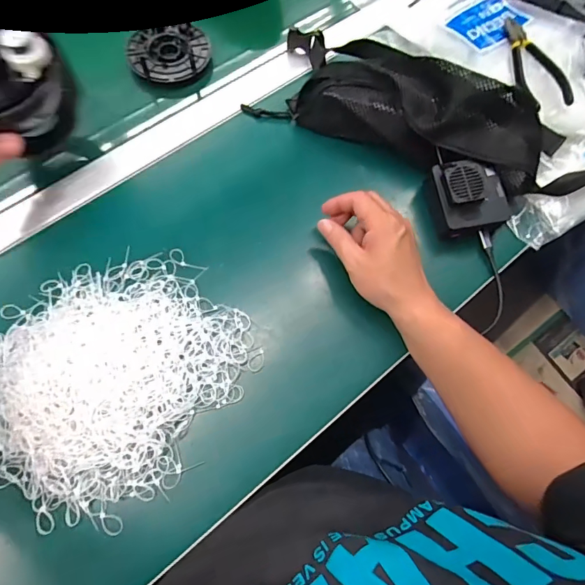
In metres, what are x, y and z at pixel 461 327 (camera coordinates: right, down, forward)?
(0.155, 0.032, 0.394)

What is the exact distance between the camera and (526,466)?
1.201 ft

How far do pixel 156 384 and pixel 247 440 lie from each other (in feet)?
0.325

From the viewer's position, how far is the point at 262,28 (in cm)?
66.1

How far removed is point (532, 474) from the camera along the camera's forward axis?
36.3cm

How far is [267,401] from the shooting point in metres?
0.417

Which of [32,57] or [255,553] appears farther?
[32,57]

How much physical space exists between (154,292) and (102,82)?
0.944ft

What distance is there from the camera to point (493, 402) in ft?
1.232

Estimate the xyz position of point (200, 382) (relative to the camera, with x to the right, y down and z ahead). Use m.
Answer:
(-0.087, 0.085, 0.406)

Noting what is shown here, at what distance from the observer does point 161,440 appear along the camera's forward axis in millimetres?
387

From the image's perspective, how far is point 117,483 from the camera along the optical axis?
37.5cm

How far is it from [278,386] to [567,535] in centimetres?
25.0

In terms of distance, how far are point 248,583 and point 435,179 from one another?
16.31 inches

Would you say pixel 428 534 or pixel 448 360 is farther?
pixel 448 360

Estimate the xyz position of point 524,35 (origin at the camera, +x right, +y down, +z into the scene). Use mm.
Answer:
(284, -314, 526)

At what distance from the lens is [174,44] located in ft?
1.798

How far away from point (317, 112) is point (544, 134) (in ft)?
0.835

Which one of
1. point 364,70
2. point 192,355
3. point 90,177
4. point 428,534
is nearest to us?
point 428,534

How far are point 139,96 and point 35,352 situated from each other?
350 millimetres

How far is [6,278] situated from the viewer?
1.591ft

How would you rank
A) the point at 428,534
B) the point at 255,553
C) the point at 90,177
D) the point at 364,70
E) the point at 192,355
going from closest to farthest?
the point at 428,534
the point at 255,553
the point at 192,355
the point at 364,70
the point at 90,177

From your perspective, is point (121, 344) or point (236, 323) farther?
point (236, 323)
